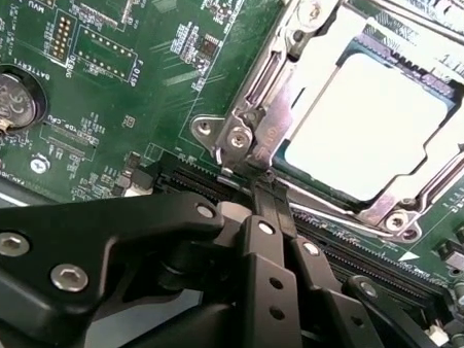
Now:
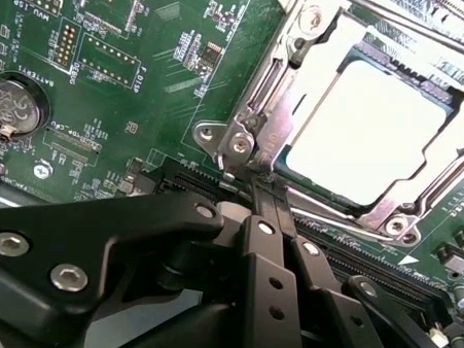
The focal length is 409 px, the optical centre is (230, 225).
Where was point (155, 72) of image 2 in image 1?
[153, 65]
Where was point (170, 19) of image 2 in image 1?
[167, 10]
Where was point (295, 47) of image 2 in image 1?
[294, 40]
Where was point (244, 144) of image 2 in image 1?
[242, 139]
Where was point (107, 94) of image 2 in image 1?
[104, 87]
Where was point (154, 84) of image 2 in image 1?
[151, 78]
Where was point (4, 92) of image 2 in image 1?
[0, 85]
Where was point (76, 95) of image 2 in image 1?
[73, 88]
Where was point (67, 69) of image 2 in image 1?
[63, 62]
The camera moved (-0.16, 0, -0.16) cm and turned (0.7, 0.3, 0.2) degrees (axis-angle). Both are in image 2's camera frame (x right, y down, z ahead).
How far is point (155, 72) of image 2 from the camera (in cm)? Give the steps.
In image 1: (153, 65)
Lens distortion: small
With the camera's turn undone = (153, 65) rotated by (-0.7, -0.3, -0.2) degrees = (151, 71)
Parallax in x = 151 - 155 = -4 px, too small to triangulate
Depth: about 13.9 cm
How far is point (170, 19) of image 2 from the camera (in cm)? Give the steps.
In image 1: (167, 10)
Lens distortion: small
With the camera's turn undone = (167, 10) rotated by (-0.7, -0.3, -0.2) degrees = (164, 16)
Parallax in x = 164 - 170 = -6 px, too small to triangulate
Depth: about 12.8 cm
